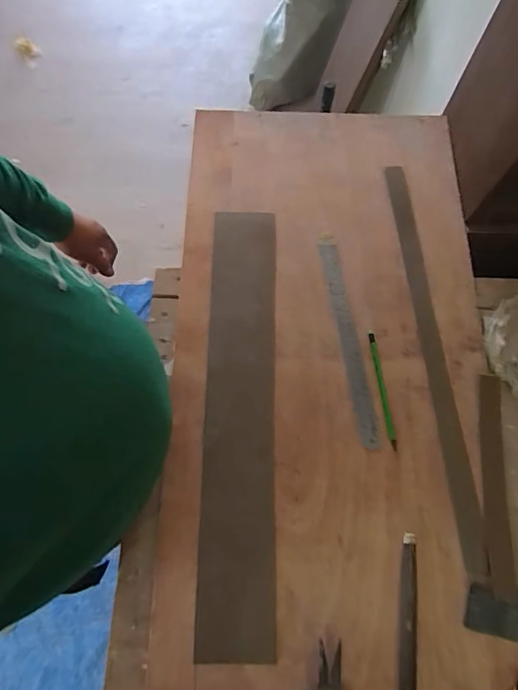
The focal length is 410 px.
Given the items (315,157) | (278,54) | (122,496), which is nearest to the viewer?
(122,496)

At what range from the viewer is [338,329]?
2.001 feet

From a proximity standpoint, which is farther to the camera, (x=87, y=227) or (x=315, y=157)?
(x=315, y=157)

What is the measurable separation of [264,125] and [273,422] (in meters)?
0.542

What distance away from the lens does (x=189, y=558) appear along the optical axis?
1.700 feet

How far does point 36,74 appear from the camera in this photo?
1.847m

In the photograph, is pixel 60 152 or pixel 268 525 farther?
pixel 60 152

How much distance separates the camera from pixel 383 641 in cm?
48.9

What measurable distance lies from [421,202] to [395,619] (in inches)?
24.23

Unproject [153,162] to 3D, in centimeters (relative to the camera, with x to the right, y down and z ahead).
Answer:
(-42.6, -73.8, 166.1)

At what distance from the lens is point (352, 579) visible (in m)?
0.510

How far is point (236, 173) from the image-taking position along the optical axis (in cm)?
71.9

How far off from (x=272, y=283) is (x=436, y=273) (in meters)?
0.258

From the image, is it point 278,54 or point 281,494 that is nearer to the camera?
point 281,494

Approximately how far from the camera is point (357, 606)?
499 millimetres

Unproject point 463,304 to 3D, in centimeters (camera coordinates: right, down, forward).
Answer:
(31.7, -6.3, 62.4)

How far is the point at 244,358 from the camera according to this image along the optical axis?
601 millimetres

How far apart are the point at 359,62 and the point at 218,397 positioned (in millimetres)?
1252

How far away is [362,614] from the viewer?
0.496 meters

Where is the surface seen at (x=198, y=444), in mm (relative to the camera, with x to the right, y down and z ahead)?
(-83, 137, 561)

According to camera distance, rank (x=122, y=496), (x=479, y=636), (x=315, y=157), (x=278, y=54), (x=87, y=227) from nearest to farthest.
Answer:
(x=122, y=496) → (x=479, y=636) → (x=87, y=227) → (x=315, y=157) → (x=278, y=54)

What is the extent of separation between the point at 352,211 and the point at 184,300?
314mm

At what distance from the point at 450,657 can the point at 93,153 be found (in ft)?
6.304
